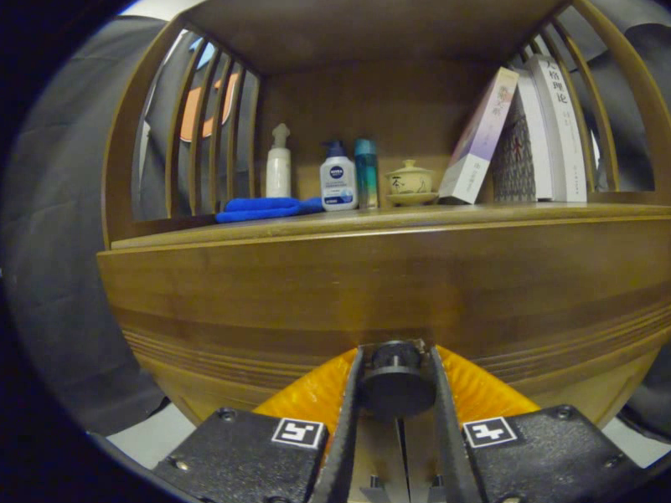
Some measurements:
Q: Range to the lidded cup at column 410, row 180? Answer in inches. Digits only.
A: 15.2
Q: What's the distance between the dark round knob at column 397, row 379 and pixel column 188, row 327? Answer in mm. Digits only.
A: 163
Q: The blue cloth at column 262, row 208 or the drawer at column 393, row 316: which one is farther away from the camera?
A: blue cloth
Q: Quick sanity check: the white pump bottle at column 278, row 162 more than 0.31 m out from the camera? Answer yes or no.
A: Yes.
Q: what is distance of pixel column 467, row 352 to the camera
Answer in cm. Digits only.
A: 13.9
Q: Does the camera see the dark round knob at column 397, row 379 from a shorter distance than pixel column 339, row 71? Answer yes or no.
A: Yes.
